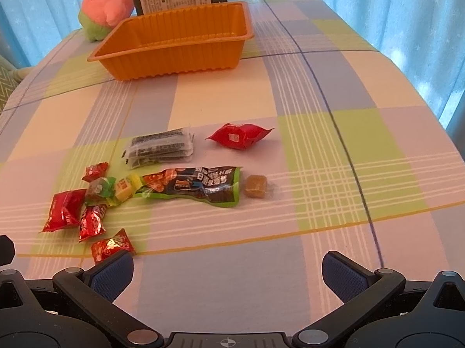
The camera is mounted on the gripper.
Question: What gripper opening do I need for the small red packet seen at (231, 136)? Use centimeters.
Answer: I'd say 2.7 cm.

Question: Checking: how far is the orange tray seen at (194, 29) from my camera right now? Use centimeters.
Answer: I'd say 54.1 cm.

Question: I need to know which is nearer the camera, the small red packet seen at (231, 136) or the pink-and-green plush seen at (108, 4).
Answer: Pretty sure it's the small red packet.

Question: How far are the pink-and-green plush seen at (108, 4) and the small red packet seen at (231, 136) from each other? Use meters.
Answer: Around 0.532 m, point to point.

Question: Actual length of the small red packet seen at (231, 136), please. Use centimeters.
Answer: 6.2 cm end to end.

